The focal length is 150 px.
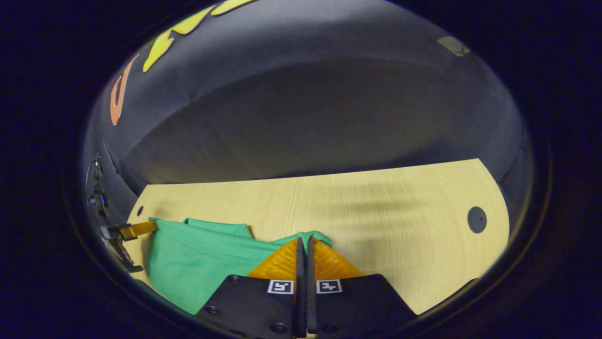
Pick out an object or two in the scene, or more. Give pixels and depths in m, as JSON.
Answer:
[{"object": "green shirt", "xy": [197, 263], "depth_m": 0.132}, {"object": "wooden table", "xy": [376, 212], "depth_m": 0.165}]

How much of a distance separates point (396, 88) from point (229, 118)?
0.697 feet

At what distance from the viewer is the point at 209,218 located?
20.7 centimetres

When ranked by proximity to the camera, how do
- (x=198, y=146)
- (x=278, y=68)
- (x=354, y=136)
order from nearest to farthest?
1. (x=278, y=68)
2. (x=354, y=136)
3. (x=198, y=146)

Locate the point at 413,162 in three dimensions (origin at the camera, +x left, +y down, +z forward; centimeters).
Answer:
(-19.9, -2.3, 21.4)

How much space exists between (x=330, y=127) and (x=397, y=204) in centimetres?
14.2

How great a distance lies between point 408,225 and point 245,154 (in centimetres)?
25.4

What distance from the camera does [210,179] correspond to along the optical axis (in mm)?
284

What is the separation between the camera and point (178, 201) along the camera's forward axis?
10.21 inches

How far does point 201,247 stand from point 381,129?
1.027ft

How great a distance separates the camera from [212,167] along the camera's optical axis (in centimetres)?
25.2

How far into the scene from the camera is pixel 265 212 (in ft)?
0.66

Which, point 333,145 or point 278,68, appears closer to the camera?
point 278,68

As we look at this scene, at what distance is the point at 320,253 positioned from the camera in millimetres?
107

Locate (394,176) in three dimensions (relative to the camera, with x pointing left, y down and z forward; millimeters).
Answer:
(-144, 6, 202)

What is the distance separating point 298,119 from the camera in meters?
0.17

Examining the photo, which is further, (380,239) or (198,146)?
(198,146)

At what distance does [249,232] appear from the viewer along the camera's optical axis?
173mm
